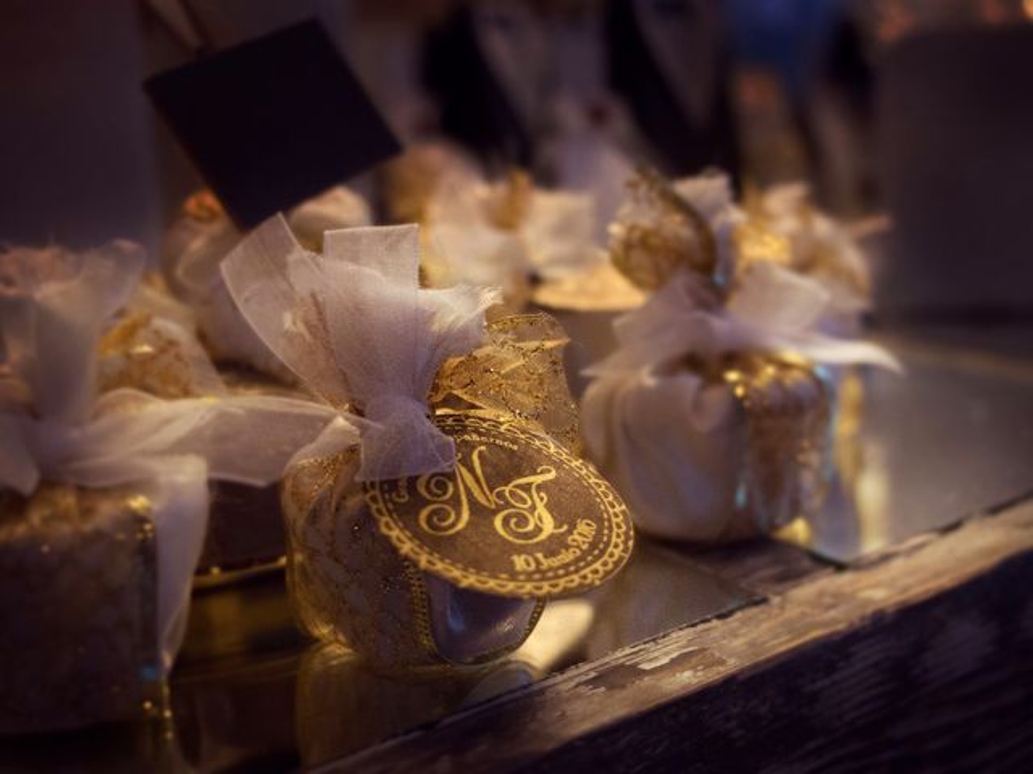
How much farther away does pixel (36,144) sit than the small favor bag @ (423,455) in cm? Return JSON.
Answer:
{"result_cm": 10.1}
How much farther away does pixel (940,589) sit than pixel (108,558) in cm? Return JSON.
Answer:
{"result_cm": 6.9}
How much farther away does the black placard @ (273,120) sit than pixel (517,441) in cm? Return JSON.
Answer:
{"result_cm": 7.3}
